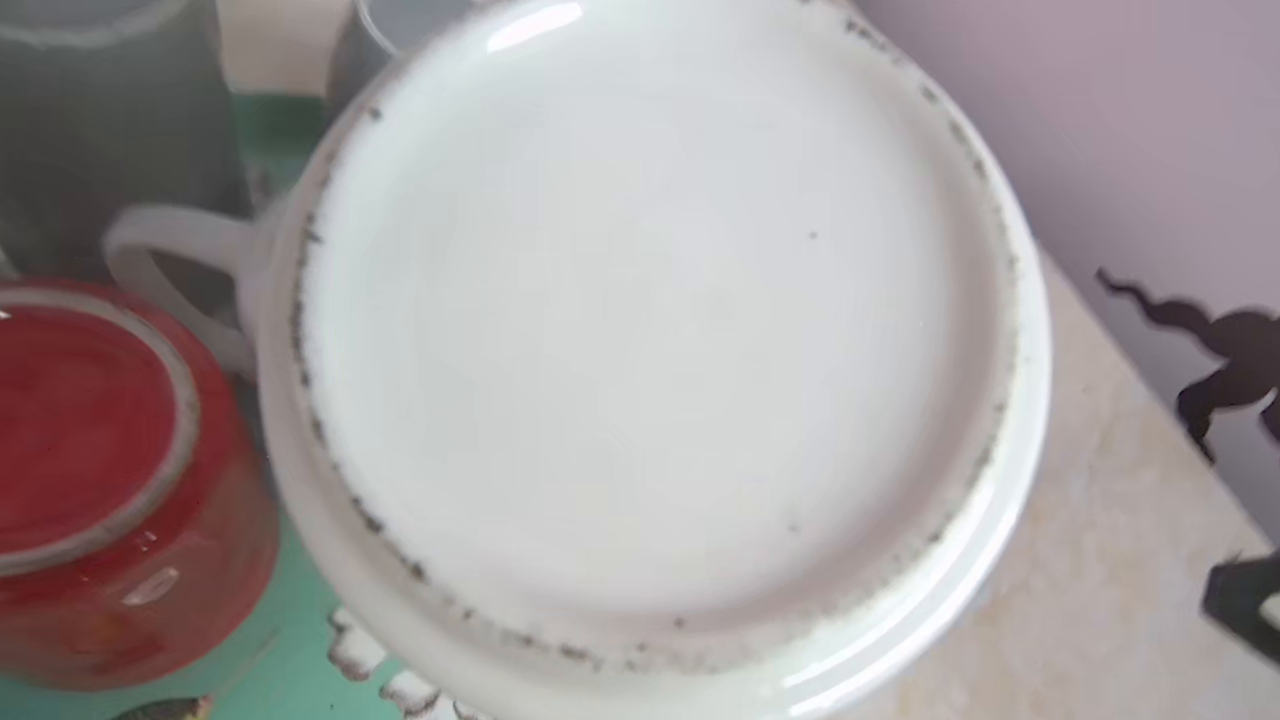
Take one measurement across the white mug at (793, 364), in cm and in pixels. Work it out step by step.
Real size ≈ 7.1 cm
Opposite edges: (388, 646), (1019, 208)
Apparent size = sqrt((1019 - 388)^2 + (646 - 208)^2) = 768 px
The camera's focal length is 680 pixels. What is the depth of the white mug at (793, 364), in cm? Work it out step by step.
Distance = focal length * real size / apparent size = 680 * 7.1 / 768 = 6.3 cm
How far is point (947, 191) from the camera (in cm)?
7.1
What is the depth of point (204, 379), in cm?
17.6
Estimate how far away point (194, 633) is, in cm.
20.9
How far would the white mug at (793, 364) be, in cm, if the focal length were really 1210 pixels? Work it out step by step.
Distance = focal length * real size / apparent size = 1210 * 7.1 / 768 = 11.2 cm
